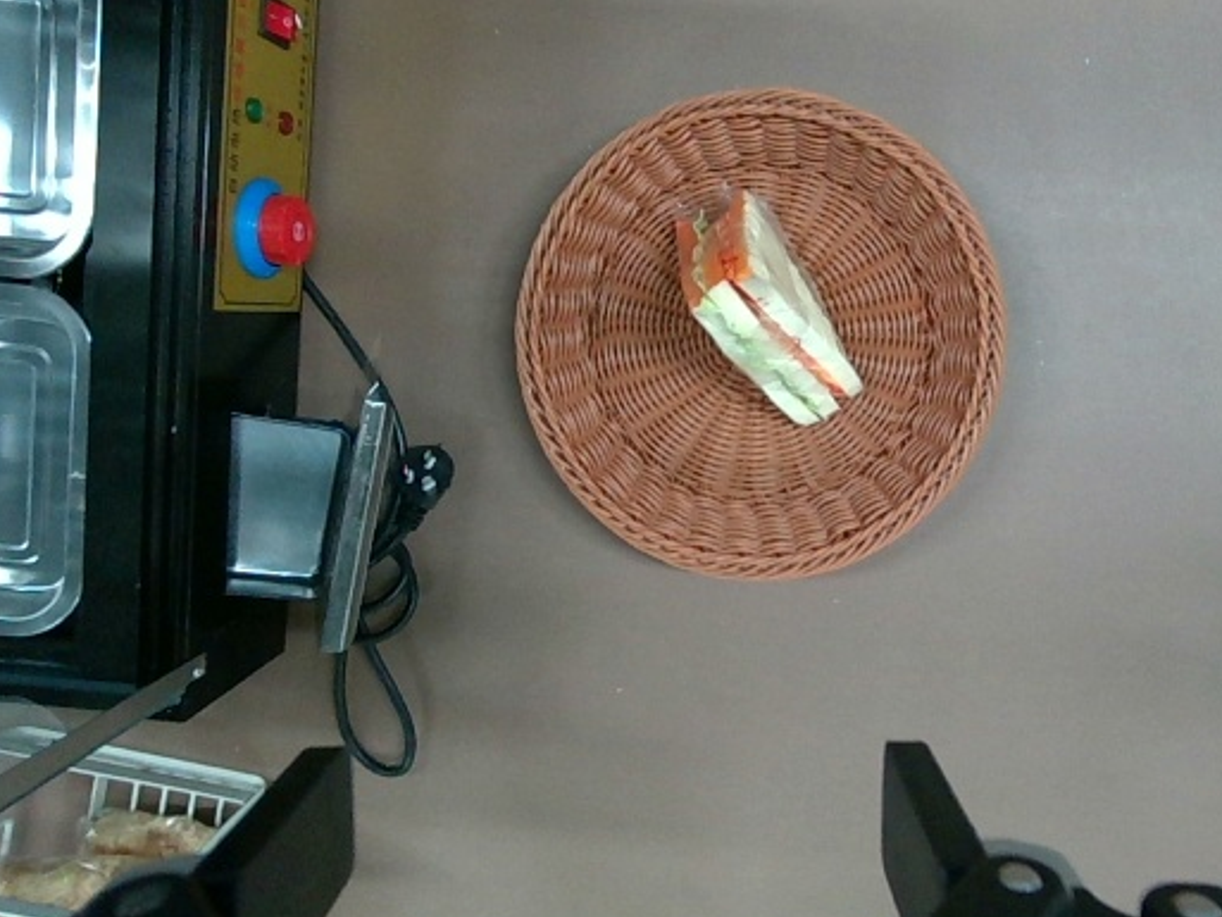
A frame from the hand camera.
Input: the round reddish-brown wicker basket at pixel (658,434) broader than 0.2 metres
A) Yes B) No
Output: A) Yes
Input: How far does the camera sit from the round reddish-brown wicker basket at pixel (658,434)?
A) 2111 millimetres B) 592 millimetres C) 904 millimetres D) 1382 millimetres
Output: B) 592 millimetres
